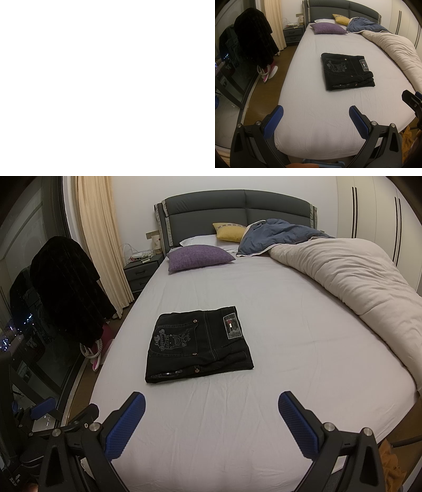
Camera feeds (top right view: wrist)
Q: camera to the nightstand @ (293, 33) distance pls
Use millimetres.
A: Approx. 1521 millimeters.
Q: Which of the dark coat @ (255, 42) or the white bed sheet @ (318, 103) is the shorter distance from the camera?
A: The white bed sheet.
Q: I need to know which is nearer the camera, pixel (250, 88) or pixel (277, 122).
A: Pixel (277, 122).
